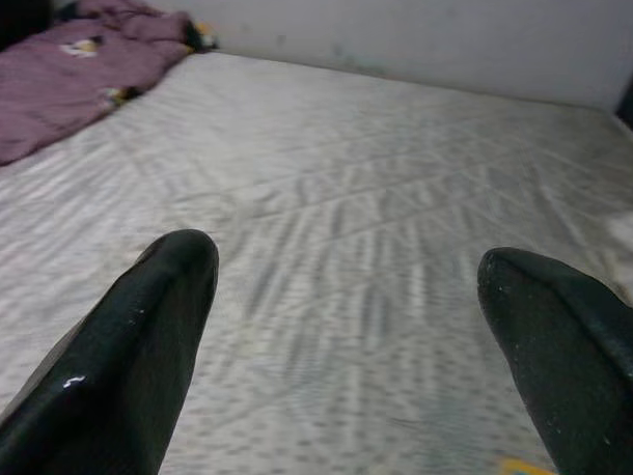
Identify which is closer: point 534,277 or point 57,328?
point 534,277

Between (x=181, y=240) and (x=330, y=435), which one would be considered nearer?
(x=181, y=240)

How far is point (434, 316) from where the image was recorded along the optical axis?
0.528 m

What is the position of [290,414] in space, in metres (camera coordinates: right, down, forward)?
(-0.026, 0.172, 0.411)

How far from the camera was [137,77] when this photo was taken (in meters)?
1.036

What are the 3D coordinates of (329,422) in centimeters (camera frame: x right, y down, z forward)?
(1.3, 17.9, 40.8)

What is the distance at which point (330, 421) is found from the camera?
16.09 inches

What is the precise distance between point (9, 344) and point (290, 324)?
0.976 ft

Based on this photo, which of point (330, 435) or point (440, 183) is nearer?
point (330, 435)

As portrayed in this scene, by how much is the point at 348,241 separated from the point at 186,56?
959mm

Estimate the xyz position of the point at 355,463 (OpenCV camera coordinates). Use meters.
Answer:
(0.035, 0.204, 0.380)

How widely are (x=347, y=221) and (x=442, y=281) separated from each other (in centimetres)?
17.8

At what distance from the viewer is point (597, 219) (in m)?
0.754

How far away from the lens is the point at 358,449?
0.389m

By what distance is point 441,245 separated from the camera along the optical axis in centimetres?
64.9

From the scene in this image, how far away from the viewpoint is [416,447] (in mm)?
395

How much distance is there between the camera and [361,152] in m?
0.871

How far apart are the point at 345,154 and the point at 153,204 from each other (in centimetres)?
38.9

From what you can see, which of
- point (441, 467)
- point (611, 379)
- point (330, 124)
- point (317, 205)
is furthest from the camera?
point (330, 124)

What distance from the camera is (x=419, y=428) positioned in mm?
410

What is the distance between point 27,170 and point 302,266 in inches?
20.43

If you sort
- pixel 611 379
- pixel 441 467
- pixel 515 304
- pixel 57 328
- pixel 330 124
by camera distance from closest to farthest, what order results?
pixel 611 379, pixel 515 304, pixel 441 467, pixel 57 328, pixel 330 124

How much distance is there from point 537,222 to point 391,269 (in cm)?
32.0
